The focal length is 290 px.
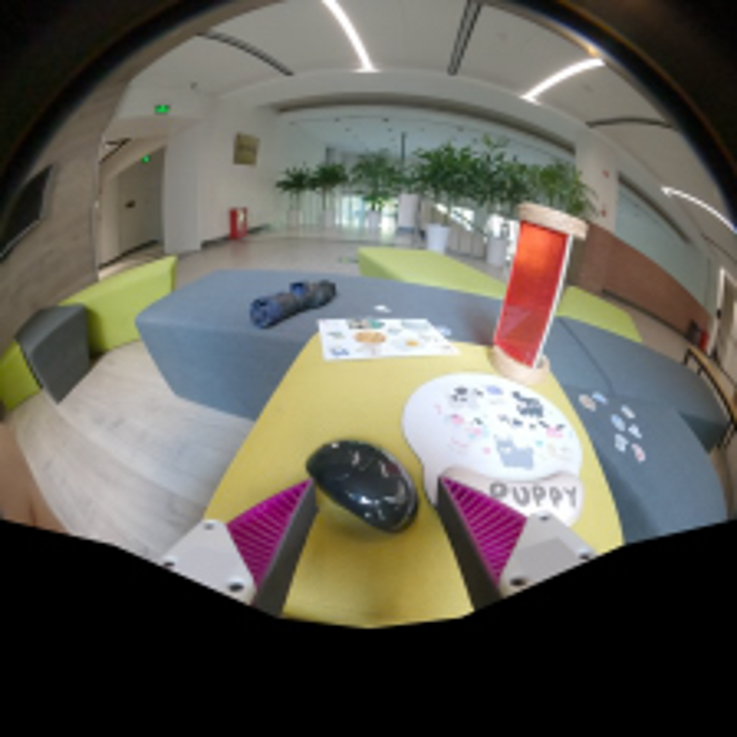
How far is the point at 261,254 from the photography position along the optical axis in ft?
10.983

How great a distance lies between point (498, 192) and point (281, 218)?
4.891 m

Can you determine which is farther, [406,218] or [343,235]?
[406,218]

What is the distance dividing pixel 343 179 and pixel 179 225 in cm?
357.3

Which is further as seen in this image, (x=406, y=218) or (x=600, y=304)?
(x=406, y=218)

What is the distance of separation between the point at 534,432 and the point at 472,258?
14.614 ft

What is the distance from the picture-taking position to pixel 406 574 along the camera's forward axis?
6.68 inches

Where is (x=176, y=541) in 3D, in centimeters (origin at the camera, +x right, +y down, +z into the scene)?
(-46.4, 41.7, 46.8)

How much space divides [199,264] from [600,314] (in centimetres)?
399.1

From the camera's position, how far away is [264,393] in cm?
72.2

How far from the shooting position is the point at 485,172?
3089 mm

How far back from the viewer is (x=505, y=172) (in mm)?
3045

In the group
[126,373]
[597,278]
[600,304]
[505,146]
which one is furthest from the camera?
[597,278]

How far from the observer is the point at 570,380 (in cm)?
50.6

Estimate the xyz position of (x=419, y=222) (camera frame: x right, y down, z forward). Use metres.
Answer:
(0.905, -2.619, 4.660)

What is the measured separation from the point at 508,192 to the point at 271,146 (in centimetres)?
506.2

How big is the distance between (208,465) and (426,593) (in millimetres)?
732

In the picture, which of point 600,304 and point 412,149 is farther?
point 412,149

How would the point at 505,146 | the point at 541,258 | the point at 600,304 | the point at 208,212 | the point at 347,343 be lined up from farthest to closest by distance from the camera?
the point at 208,212
the point at 505,146
the point at 600,304
the point at 347,343
the point at 541,258

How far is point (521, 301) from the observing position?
1.211ft

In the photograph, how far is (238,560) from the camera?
7.2cm

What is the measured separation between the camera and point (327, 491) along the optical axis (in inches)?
8.27

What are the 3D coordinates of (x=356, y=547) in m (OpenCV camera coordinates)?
(-0.009, 0.136, 0.187)
